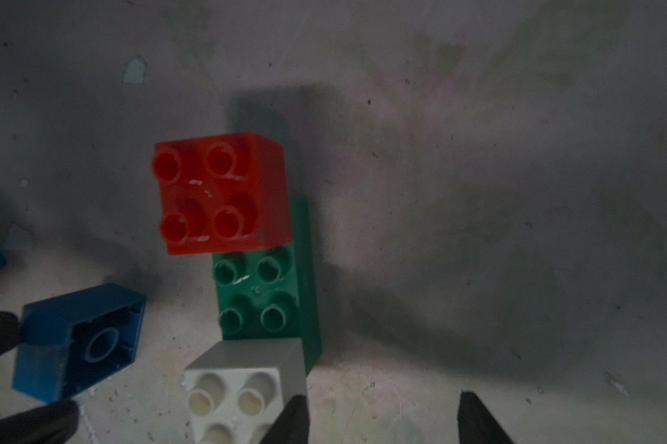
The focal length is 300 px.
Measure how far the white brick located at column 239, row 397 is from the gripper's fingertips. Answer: I estimate 4.0 centimetres.
